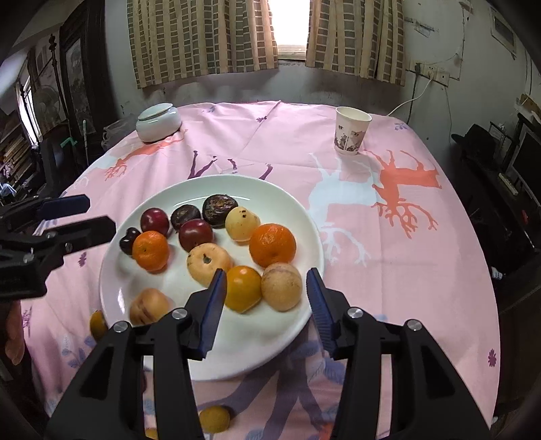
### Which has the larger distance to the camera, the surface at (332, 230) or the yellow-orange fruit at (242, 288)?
the surface at (332, 230)

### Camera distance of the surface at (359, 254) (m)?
0.221 m

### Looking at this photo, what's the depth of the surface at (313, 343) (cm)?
16.3 cm

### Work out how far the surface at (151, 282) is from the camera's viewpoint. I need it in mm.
206 mm

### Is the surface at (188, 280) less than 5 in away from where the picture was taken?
no

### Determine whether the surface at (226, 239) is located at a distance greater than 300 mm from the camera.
no

